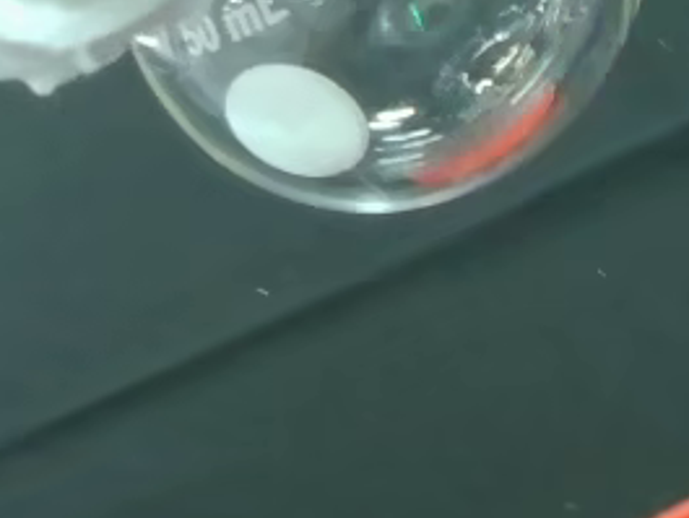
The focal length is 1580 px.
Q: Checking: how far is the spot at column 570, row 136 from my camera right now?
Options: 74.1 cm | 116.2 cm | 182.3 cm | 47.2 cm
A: 47.2 cm
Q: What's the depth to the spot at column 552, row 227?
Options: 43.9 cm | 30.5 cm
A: 43.9 cm
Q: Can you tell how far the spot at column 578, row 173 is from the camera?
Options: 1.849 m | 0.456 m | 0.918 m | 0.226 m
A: 0.456 m
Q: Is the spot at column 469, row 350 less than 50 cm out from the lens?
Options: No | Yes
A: Yes
